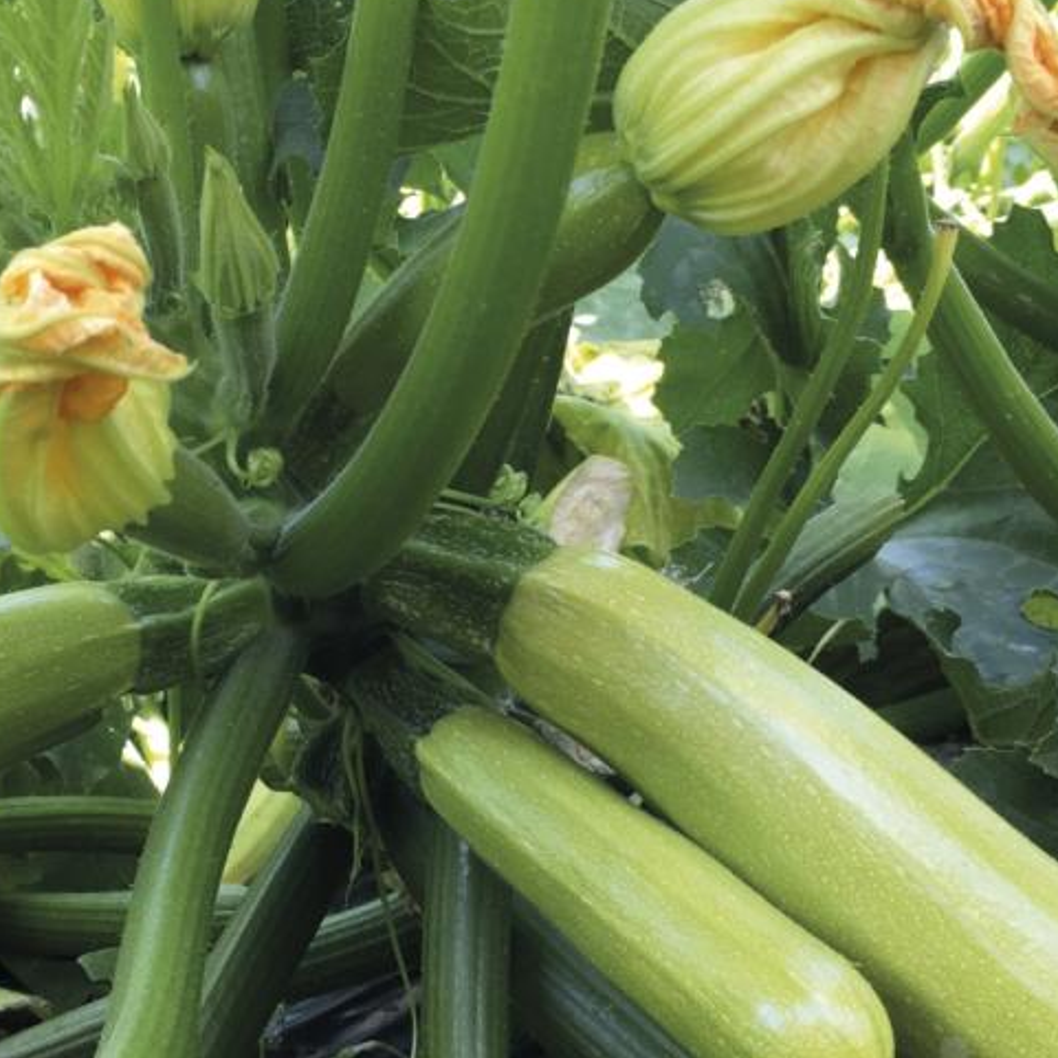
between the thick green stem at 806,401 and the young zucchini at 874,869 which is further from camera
the thick green stem
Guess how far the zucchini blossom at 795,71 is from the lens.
67.0cm
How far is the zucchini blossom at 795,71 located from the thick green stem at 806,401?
16.3cm
